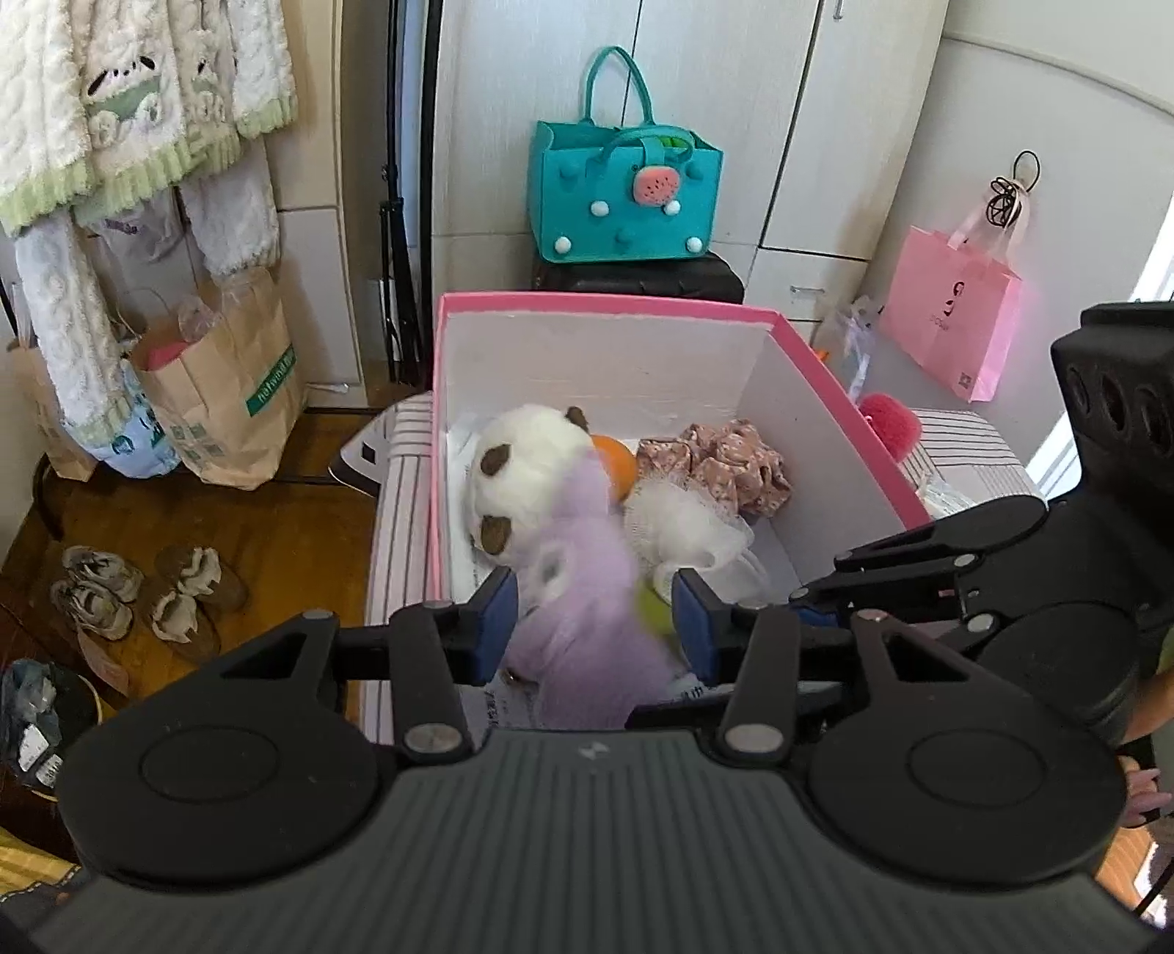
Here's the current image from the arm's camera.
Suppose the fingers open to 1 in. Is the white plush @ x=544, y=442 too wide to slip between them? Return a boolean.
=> true
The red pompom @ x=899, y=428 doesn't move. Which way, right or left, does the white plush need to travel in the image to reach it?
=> right
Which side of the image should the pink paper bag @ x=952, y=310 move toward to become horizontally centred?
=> left
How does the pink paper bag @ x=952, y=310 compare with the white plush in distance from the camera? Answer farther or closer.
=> farther
